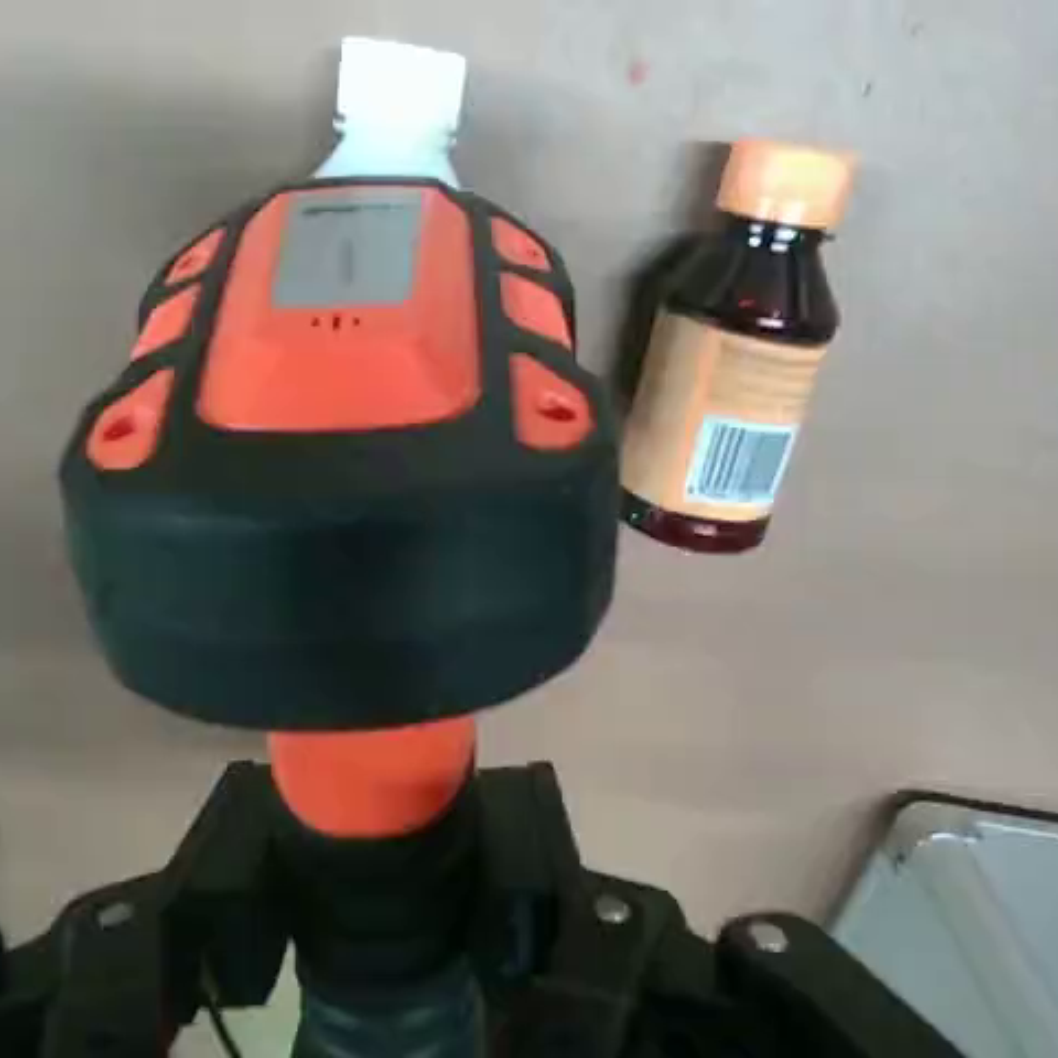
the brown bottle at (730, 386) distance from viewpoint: 20.6 centimeters
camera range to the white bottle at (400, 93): 18.7 centimeters
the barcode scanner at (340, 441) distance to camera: 8.0 centimeters
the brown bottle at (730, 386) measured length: 9.9 centimeters
